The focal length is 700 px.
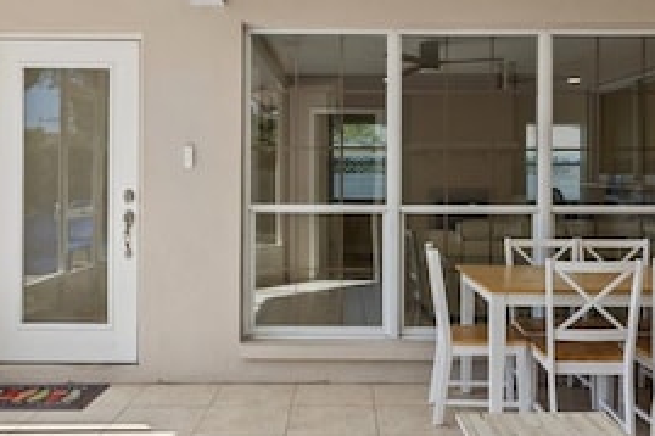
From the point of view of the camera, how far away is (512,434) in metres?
2.31

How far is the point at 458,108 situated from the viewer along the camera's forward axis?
4508 millimetres

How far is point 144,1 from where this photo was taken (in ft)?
14.4

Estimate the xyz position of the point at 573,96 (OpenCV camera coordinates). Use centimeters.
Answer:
(160, -80, 444)

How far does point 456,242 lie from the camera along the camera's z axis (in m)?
4.57

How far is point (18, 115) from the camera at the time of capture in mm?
4483

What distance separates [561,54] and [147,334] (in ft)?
10.5

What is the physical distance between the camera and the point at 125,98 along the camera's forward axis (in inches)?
177

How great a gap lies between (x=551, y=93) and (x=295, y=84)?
1665 millimetres

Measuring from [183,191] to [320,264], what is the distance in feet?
3.29

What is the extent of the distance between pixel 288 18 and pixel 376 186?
122 cm

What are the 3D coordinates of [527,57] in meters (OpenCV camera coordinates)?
(1.31, -1.06, 4.47)

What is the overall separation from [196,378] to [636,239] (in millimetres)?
2975

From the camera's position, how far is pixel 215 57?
4.40m

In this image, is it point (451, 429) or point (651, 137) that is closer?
point (451, 429)

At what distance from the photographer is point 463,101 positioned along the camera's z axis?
14.8 ft

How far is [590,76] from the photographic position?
4.45 meters

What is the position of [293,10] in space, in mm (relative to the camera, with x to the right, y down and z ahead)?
(-213, -1323, 4373)

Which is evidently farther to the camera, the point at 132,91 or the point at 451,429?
the point at 132,91

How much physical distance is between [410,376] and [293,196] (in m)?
1.39

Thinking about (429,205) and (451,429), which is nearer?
(451,429)
